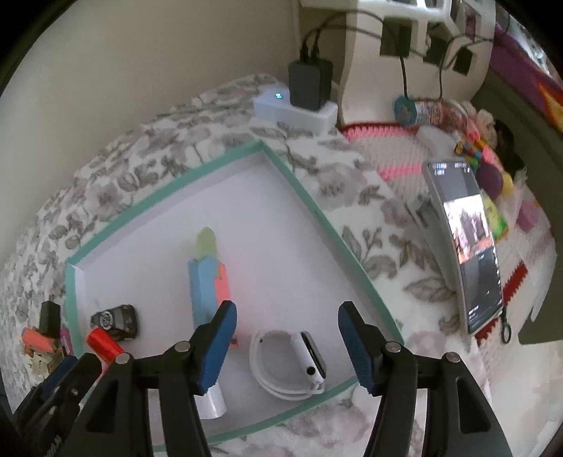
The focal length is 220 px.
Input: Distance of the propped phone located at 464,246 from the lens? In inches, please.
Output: 5.4
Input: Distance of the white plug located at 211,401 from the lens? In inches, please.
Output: 4.7
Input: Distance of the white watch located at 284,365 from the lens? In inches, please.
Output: 5.9
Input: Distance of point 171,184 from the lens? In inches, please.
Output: 7.7
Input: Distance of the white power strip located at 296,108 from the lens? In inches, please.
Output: 9.4
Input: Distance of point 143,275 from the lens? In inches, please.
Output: 7.3
